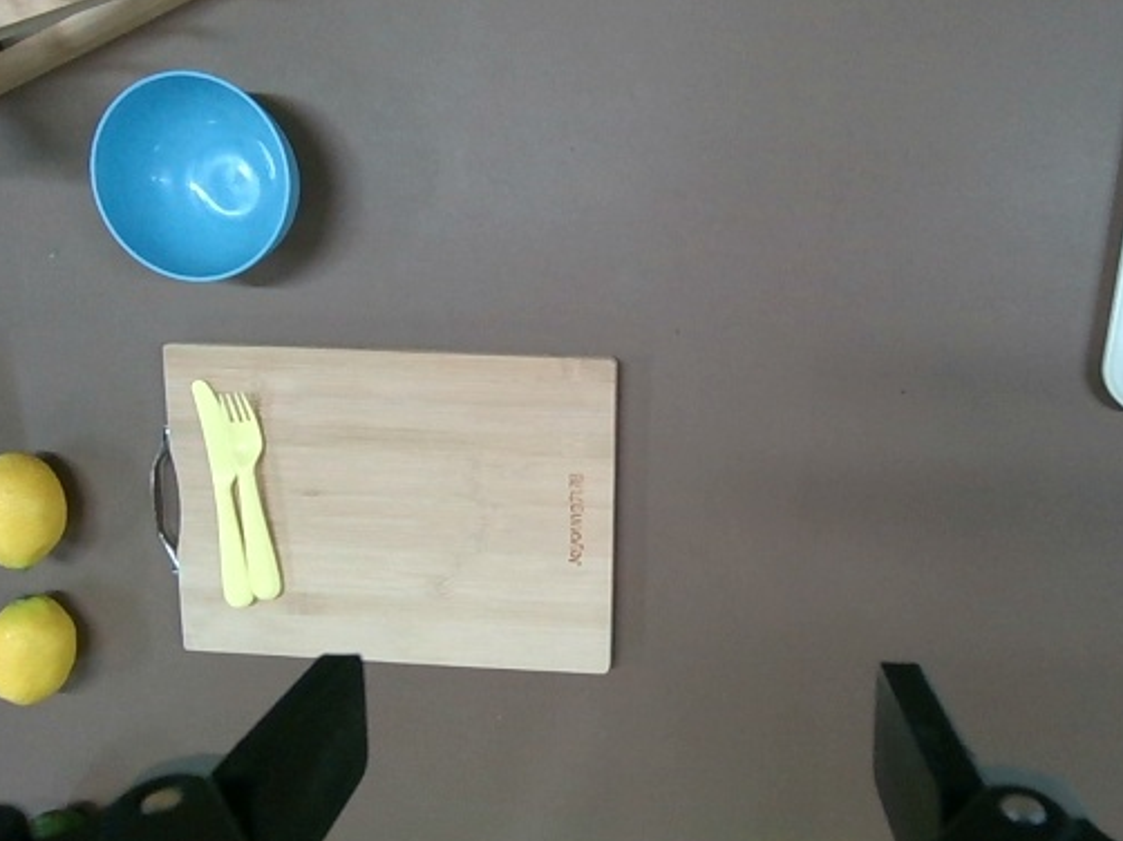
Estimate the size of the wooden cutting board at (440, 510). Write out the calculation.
Real span ≈ 32.4 cm
Opposite edges: (179, 501), (613, 516)
Apparent span = √((613 − 179)² + (516 − 501)²) = 434 px
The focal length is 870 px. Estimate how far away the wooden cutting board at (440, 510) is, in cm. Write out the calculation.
Distance from the camera = focal length × real span / apparent span = 870 × 32.4 / 434 = 64.9 cm
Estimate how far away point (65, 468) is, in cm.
65.3
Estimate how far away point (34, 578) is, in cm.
66.8
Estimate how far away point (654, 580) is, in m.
0.65
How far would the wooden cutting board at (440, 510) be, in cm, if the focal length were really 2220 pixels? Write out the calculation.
Distance from the camera = focal length × real span / apparent span = 2220 × 32.4 / 434 = 165.7 cm
